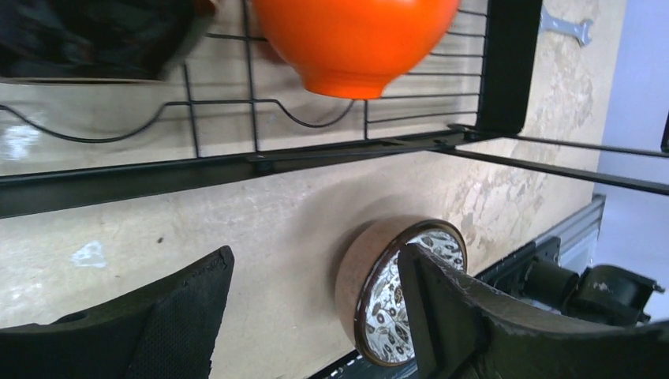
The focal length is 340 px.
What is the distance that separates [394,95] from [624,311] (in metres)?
0.386

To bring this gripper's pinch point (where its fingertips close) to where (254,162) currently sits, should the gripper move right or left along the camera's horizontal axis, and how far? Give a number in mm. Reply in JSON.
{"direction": "left", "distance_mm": 38}

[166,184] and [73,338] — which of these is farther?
[166,184]

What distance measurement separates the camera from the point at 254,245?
25.3cm

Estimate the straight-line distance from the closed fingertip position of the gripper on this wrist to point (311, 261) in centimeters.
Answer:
14.5

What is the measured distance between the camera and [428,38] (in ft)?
0.526

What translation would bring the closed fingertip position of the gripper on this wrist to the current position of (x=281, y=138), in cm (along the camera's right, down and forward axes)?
(-3.5, -6.4, 9.8)

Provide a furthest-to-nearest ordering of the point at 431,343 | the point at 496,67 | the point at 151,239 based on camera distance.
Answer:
the point at 496,67 → the point at 151,239 → the point at 431,343

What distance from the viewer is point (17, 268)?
0.176 metres

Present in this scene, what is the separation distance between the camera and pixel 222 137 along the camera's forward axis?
22.2cm

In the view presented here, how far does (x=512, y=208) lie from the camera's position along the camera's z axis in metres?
0.475

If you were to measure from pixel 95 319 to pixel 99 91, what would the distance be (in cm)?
15.5

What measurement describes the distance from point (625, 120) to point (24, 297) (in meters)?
0.821

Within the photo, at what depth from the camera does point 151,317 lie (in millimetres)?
81

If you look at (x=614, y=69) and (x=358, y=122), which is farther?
(x=614, y=69)

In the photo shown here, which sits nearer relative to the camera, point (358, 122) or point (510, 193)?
point (358, 122)

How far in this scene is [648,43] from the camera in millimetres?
551

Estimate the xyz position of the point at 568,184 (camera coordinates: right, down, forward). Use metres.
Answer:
(0.389, -0.014, 0.571)

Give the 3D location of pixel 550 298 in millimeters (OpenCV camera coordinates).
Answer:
(301, 150, 479)

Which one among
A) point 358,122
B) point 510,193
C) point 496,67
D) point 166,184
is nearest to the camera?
point 166,184

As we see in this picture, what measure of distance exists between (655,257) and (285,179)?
0.750m

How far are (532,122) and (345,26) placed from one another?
40.5 centimetres

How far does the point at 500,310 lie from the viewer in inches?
3.02

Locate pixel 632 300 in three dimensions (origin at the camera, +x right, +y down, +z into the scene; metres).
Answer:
(0.356, 0.131, 0.407)

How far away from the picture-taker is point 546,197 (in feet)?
1.744

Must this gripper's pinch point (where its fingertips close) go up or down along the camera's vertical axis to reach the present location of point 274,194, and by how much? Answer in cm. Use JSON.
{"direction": "up", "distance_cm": 2.4}

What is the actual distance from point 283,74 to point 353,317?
0.587 feet
